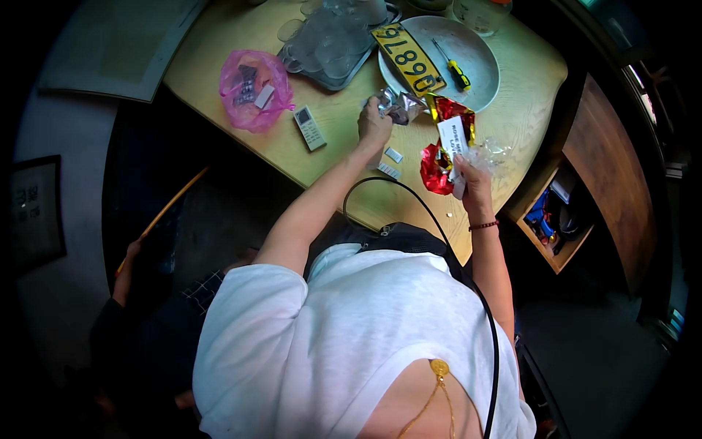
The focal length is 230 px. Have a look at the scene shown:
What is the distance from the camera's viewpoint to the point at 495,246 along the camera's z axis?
32.9cm

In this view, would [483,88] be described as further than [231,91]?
No

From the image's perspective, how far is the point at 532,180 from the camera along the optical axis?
453 millimetres

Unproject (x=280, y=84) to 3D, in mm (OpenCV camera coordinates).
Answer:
(-172, -314, 446)

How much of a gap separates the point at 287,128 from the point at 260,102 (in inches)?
5.25

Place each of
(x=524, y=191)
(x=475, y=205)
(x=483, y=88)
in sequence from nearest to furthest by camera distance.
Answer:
(x=475, y=205) → (x=483, y=88) → (x=524, y=191)

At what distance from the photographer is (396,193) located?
21.13 inches

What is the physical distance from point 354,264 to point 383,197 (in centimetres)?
23.2

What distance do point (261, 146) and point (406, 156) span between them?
39.8 cm

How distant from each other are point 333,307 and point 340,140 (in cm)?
44.5

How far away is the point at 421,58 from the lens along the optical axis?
43.1 cm

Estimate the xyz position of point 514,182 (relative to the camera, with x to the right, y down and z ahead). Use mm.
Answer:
(419, -89, 471)

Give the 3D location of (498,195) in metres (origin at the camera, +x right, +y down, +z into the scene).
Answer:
(0.368, -0.055, 0.484)

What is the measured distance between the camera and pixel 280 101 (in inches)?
18.11

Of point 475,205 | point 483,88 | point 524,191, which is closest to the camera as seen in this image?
point 475,205

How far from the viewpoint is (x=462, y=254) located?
0.516 m

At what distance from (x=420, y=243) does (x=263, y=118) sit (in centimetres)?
46.0

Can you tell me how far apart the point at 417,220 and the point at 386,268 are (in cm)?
31.7

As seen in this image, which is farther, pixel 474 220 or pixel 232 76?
pixel 232 76

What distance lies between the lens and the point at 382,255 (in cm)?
35.2

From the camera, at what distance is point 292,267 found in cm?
30.2

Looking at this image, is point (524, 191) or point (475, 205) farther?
point (524, 191)

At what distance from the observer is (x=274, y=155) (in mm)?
577
